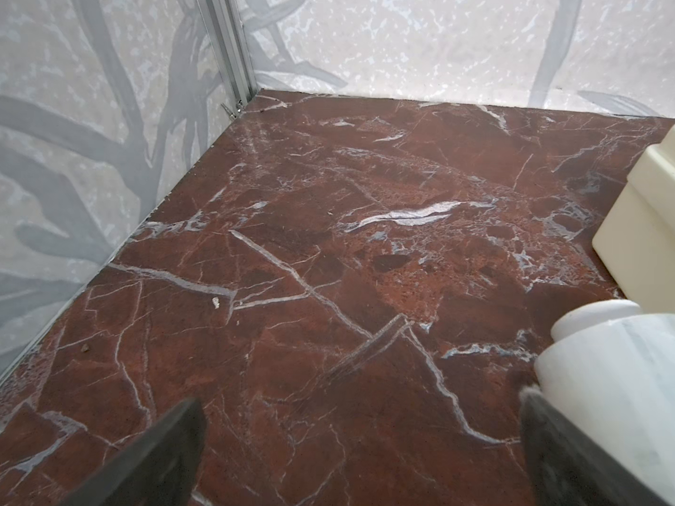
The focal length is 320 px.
I want to know the distance between the gripper fingertips and the translucent white plastic wrap roll at (637, 378). (in centimeters) Just the number.
10.1
